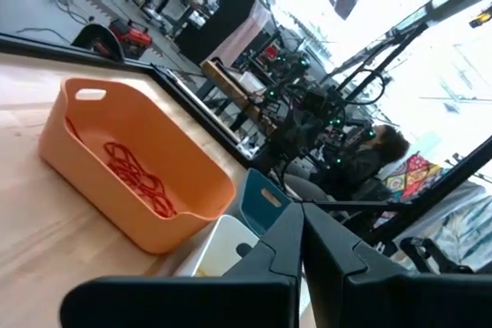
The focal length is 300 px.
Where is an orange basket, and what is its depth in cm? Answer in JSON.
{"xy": [114, 145], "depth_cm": 39.9}
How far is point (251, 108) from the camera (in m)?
1.865
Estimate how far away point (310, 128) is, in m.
0.577
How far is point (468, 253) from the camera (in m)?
2.589
